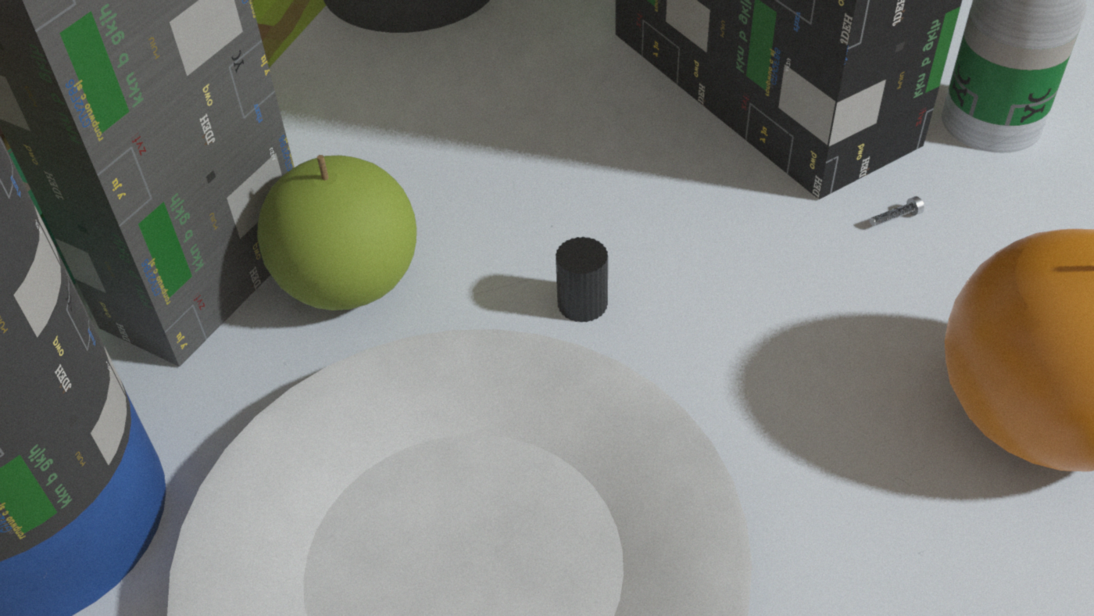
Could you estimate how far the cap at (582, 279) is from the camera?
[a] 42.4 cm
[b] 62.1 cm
a
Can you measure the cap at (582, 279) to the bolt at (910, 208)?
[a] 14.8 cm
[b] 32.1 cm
a
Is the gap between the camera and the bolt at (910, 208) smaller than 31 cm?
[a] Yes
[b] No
b
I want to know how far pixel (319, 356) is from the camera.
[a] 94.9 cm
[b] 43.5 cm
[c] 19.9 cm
b
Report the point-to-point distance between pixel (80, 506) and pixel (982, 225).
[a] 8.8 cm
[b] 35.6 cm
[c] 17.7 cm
b
